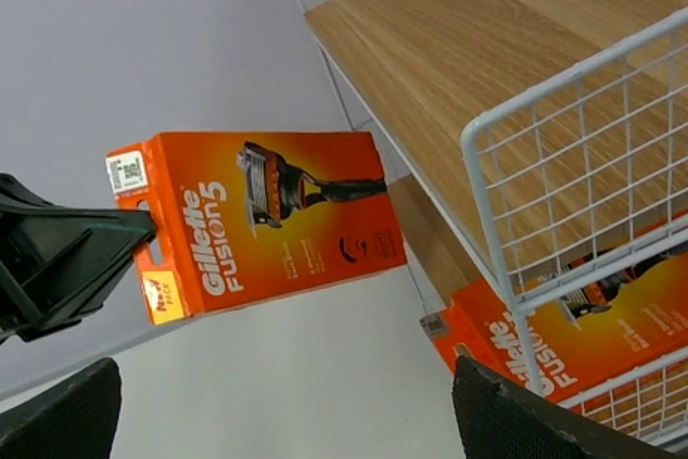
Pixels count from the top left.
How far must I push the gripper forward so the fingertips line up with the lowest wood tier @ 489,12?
Around 23.1 centimeters forward.
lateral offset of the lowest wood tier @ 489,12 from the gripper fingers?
About 11.0 centimeters right.
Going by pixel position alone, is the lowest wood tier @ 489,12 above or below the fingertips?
In the photo, the lowest wood tier @ 489,12 is above the fingertips.
